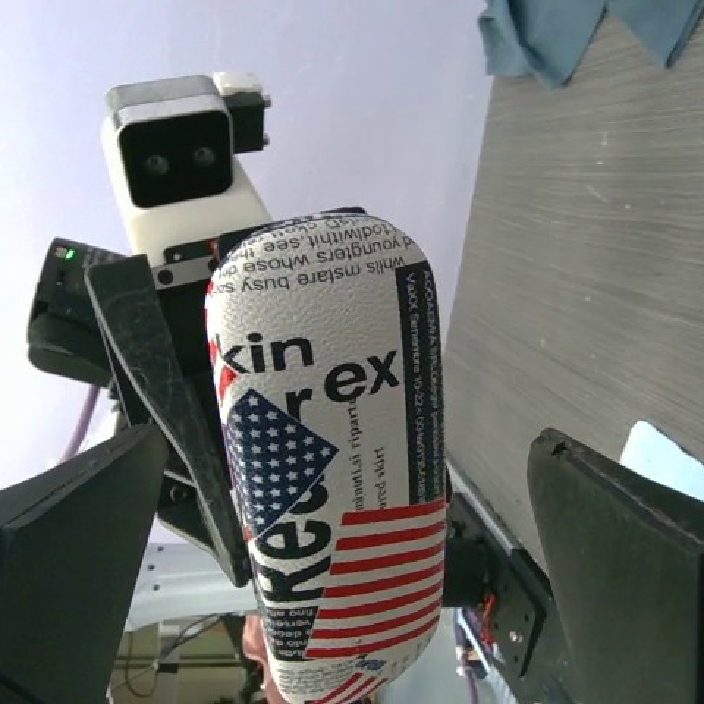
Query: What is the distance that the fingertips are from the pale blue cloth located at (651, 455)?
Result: About 312 mm.
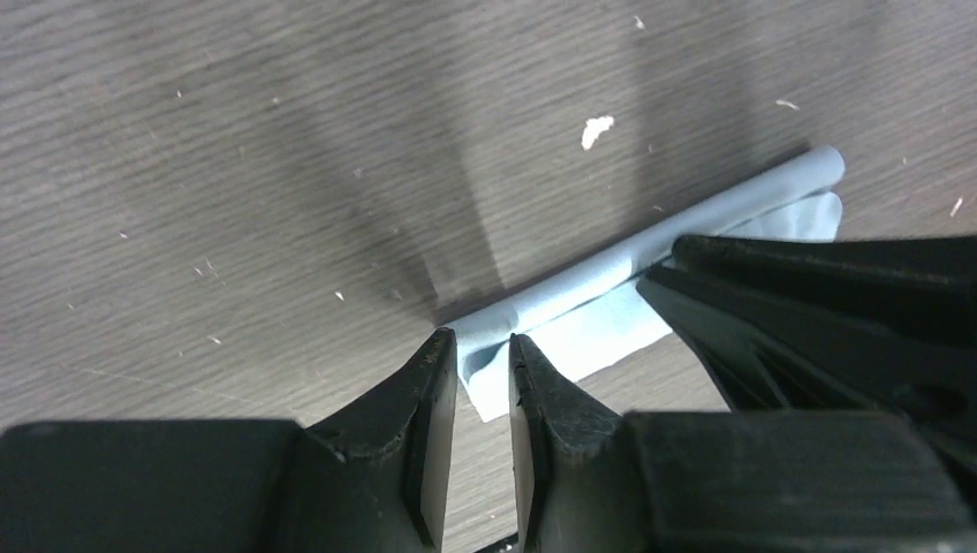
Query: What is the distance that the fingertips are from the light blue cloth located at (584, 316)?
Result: About 38 mm.
